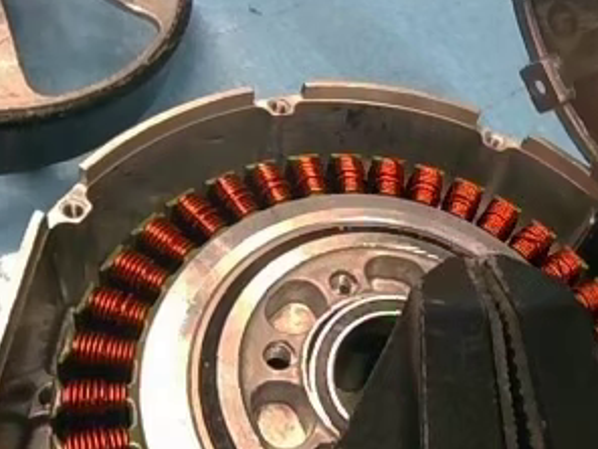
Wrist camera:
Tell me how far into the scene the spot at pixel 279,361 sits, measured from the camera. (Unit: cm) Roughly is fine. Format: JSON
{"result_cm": 11}
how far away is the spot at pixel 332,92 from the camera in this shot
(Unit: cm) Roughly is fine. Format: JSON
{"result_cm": 13}
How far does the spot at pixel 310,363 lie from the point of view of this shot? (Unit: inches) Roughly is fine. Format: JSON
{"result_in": 4}
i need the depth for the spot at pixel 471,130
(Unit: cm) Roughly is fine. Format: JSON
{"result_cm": 13}
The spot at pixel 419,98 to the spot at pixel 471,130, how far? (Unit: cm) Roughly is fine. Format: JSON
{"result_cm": 1}
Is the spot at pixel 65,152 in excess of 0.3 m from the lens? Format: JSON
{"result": false}
